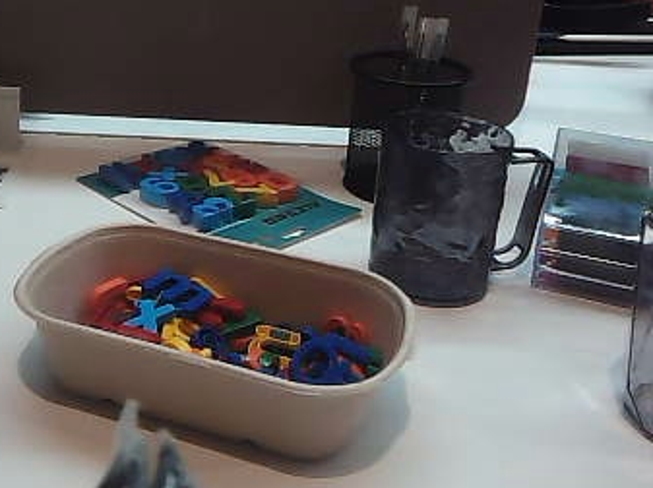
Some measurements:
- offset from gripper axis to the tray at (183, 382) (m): 0.016 to the left, 0.214 down
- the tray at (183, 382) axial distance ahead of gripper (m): 0.201
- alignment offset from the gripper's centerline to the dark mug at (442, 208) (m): 0.122 to the right, 0.221 down
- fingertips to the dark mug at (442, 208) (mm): 421
